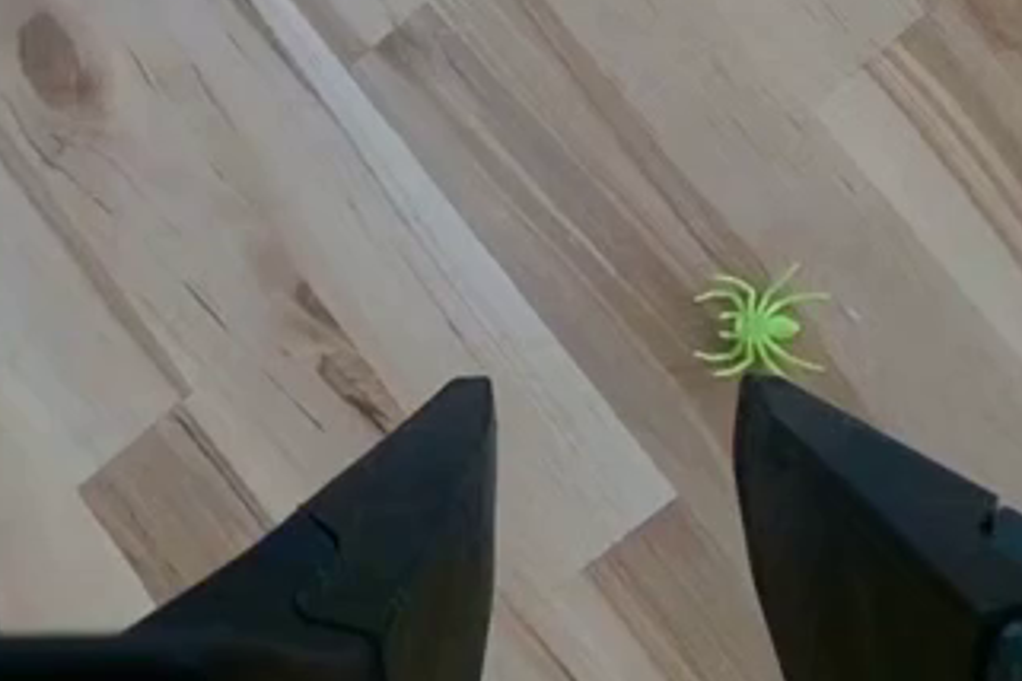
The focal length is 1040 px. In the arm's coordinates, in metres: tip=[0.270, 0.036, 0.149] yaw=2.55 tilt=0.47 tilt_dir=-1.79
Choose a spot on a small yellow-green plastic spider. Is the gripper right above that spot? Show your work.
Small yellow-green plastic spider: at (759, 319)
Spot straight below the gripper: (684, 362)
Offset right in the picture ≈ 0.019 m
Offset up in the picture ≈ 0.011 m
Picture right, in the arm's axes = (cos(yaw), sin(yaw)) = (cos(2.55), sin(2.55)) = (-0.830, 0.558)
Picture up, in the arm's axes = (-sin(yaw), cos(yaw)) = (-0.558, -0.830)
Move = offset right × picture right + offset up × picture up = 0.019 × (-0.830, 0.558) + 0.011 × (-0.558, -0.830) = (-0.022, 0.001) m
Goal = tip + move = (0.270, 0.036) + (-0.022, 0.001) = (0.248, 0.037) m
Length of the move = √((-0.022)² + 0.001²) = 0.022 m
Lined up (within 0.02 m)? 0.022 ≥ 0.02, so no
